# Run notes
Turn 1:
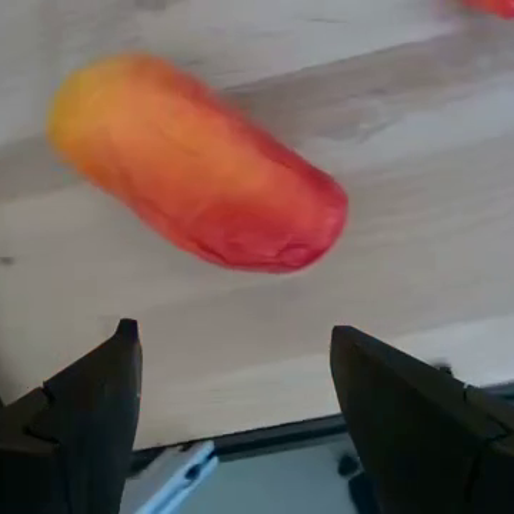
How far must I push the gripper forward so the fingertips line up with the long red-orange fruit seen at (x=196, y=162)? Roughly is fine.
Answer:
About 5 cm along the axis.
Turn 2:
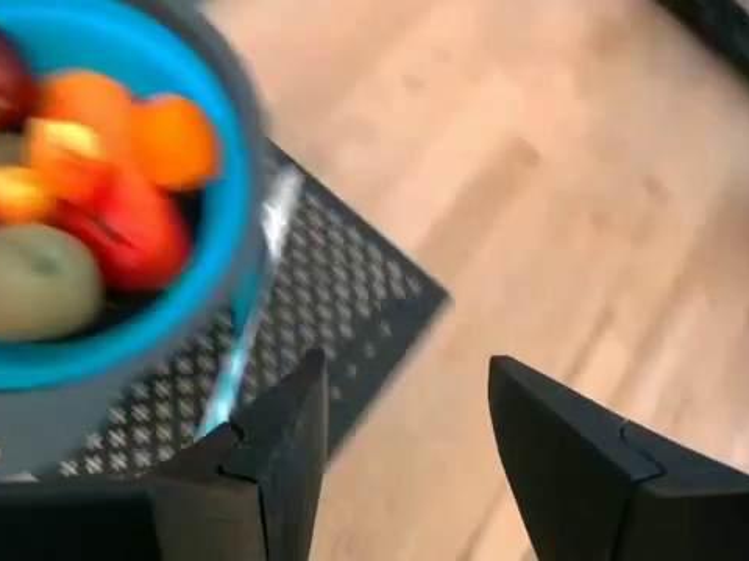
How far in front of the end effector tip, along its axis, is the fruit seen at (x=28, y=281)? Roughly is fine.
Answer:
Something like 7 cm.
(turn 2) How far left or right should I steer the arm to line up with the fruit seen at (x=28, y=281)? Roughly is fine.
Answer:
13 cm left.
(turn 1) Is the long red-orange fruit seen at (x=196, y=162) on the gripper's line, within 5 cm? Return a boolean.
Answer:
True
